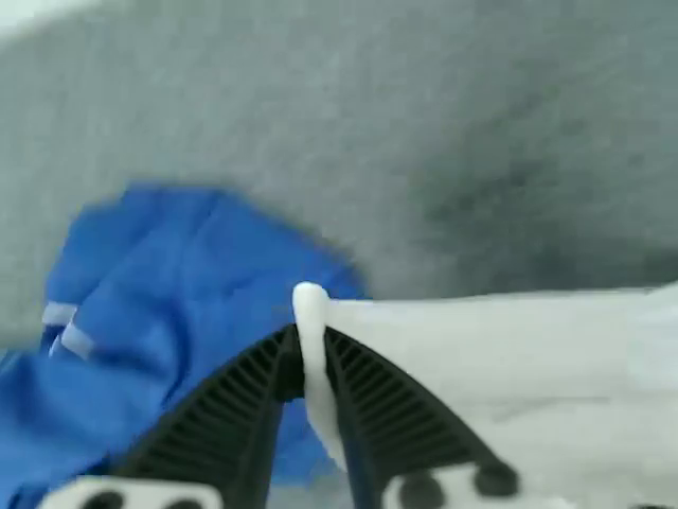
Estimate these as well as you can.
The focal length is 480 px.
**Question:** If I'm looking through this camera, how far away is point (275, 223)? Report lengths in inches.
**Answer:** 10.8 inches

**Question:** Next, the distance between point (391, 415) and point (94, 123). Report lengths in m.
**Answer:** 0.319 metres

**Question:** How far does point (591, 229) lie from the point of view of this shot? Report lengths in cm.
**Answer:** 24.5 centimetres

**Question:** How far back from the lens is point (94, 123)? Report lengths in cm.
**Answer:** 33.1 centimetres

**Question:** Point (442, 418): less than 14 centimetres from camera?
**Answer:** Yes

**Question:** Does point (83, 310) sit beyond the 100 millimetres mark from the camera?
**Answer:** Yes

